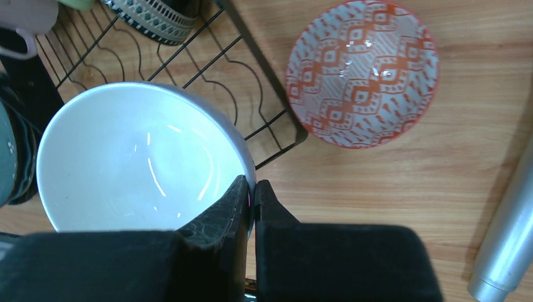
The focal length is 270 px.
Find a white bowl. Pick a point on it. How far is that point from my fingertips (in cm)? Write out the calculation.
Where the fingertips would meet: pixel (252, 182), depth ≈ 14.9 cm
White bowl: pixel (143, 154), depth ≈ 17.6 cm
Forward = object depth - fingertip depth = 17.6 - 14.9 = 2.7 cm
Right of the fingertips ≈ -7.3 cm
Down from the fingertips ≈ -1.5 cm
Straight-line distance = sqrt(forward^2 + right^2 + down^2) = sqrt(2.7^2 + (-7.3)^2 + (-1.5)^2) = 7.9 cm
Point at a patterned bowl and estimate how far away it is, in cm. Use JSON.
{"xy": [361, 75], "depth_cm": 25.8}
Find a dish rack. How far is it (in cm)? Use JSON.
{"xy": [95, 53], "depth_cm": 35.7}
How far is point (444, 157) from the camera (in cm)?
24.9
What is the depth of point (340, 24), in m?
0.23
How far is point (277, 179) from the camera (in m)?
0.31
